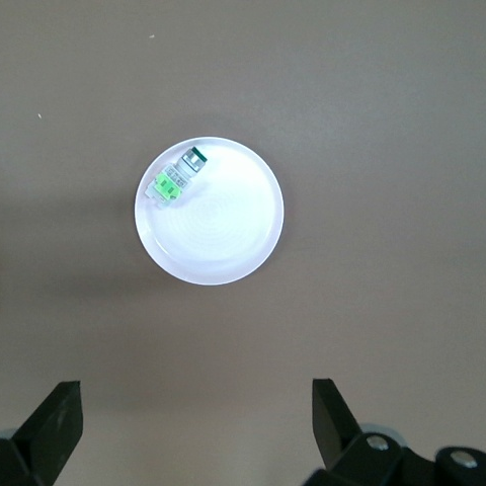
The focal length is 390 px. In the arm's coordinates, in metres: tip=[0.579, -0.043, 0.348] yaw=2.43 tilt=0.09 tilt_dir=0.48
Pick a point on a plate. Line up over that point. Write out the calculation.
Plate: at (217, 233)
Going straight down, the gripper lands at: (221, 236)
Error right in the picture ≈ -0.005 m
Error up in the picture ≈ 0.005 m
Picture right, in the arm's axes = (cos(yaw), sin(yaw)) = (cos(2.43), sin(2.43)) = (-0.757, 0.653)
Picture up, in the arm's axes = (-sin(yaw), cos(yaw)) = (-0.653, -0.757)
Move = error right × picture right + error up × picture up = -0.005 × (-0.757, 0.653) + 0.005 × (-0.653, -0.757) = (0.001, -0.007) m
New position = tip + move = (0.579, -0.043) + (0.001, -0.007) = (0.580, -0.050) m
Length of the move = √(0.001² + (-0.007)²) = 0.007 m
Lined up already (within 0.02 m)? 0.007 < 0.02, so yes
